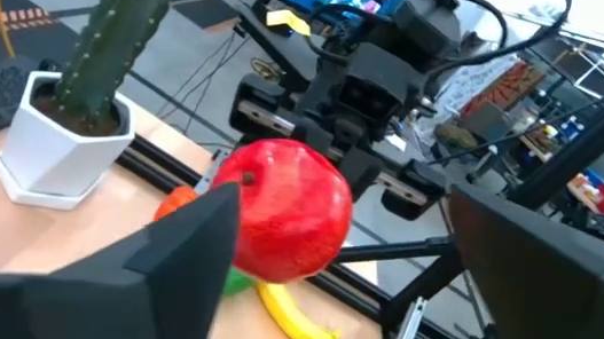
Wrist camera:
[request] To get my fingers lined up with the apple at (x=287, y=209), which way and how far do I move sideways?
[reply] Left: 2.0cm.
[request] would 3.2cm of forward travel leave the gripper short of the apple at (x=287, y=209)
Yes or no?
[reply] Yes.
